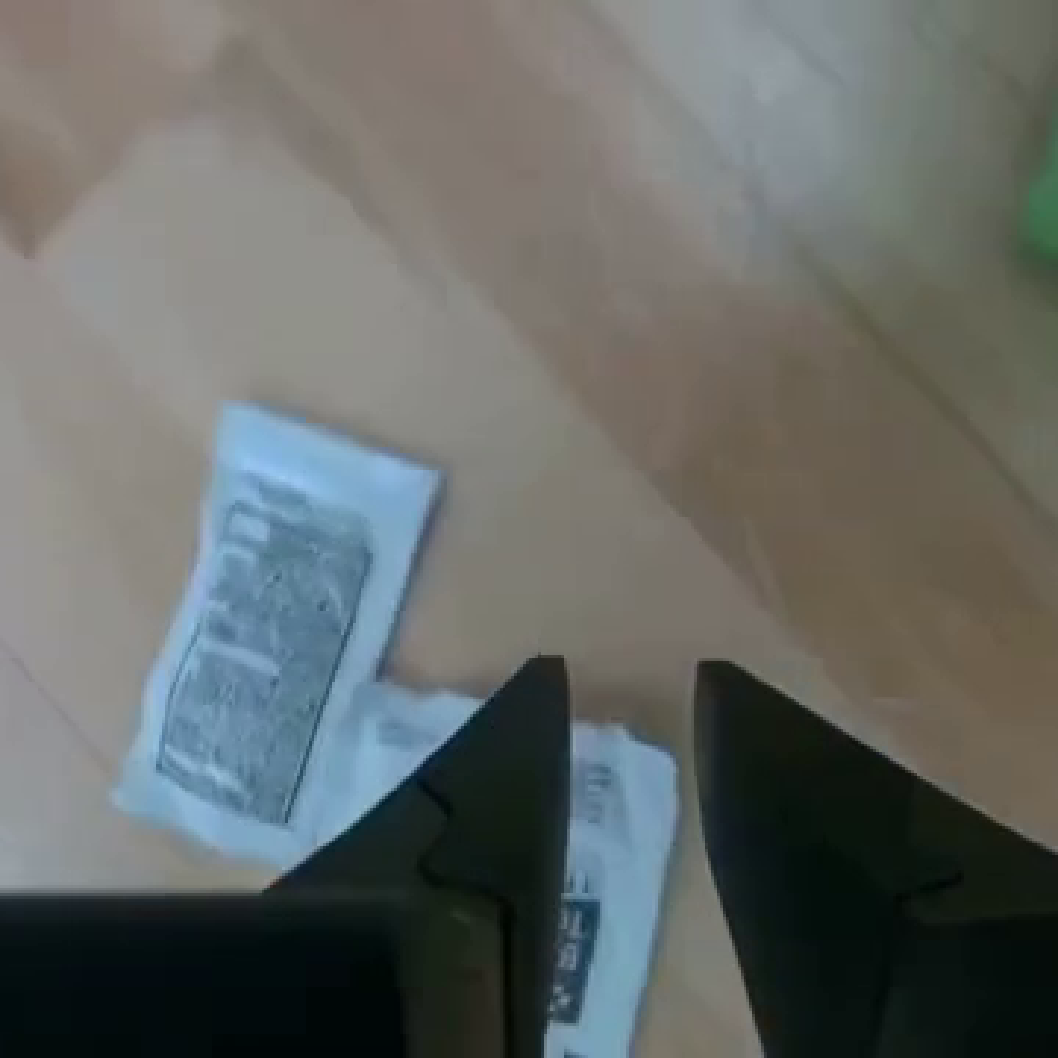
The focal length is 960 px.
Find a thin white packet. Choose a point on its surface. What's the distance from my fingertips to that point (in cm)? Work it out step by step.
Where the fingertips would meet: pixel (640, 696), depth ~ 10.9 cm
Thin white packet: pixel (315, 509), depth ~ 13.6 cm
Ahead = object depth - fingertip depth = 13.6 - 10.9 = 2.7 cm
Right of the fingertips ~ -4.4 cm
Down from the fingertips ~ -2.2 cm
Distance = sqrt(ahead**2 + right**2 + down**2) = sqrt(2.7**2 + (-4.4)**2 + (-2.2)**2) = 5.6 cm
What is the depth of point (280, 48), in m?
0.130
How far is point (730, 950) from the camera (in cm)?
13.6
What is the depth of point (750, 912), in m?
0.086
